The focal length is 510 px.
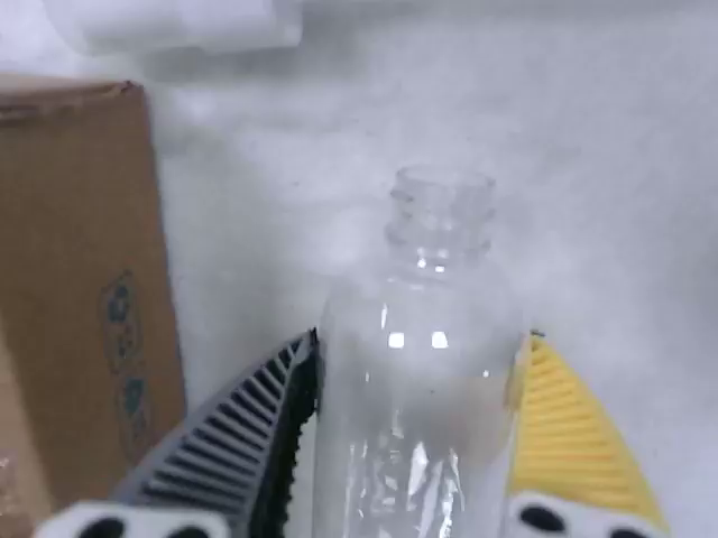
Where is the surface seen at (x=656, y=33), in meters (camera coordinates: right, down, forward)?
(0.065, -0.052, 0.111)

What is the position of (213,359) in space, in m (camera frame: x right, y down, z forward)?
(-0.044, 0.027, 0.150)

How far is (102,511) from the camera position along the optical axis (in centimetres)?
7.3

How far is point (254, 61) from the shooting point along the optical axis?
0.389ft

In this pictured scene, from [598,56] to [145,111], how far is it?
106 mm

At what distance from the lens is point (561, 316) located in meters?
0.137

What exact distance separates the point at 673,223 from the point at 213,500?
0.120m

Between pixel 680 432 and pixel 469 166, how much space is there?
0.329ft

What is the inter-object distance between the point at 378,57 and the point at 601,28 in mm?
50

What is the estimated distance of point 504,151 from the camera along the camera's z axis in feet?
0.403

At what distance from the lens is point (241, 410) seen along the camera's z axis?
0.329ft

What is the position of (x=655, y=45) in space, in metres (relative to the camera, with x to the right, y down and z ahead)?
(0.065, -0.050, 0.112)

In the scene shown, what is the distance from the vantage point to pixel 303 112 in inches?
4.83

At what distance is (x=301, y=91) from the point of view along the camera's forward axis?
121mm

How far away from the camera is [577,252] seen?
0.427 ft

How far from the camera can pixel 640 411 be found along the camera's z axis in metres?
0.145

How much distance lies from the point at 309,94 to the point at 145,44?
3.7 centimetres

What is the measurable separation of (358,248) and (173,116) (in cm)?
5.6
